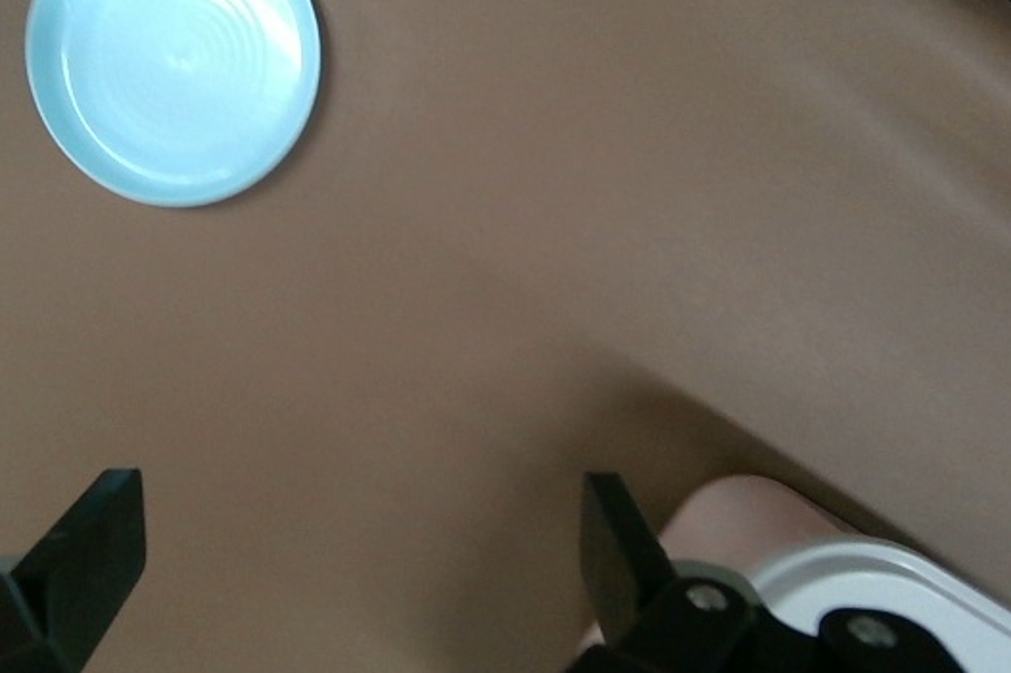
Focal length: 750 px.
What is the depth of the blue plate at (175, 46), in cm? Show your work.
True size ≈ 18.5 cm
Opposite edges: (25, 52), (319, 52)
Apparent size = 319 − 25 = 294 px
Distance from the camera = focal length × true size ÷ apparent size = 750 × 18.5 ÷ 294 = 47.2 cm
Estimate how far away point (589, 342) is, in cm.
47.6
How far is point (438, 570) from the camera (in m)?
0.497
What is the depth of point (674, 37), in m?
0.456
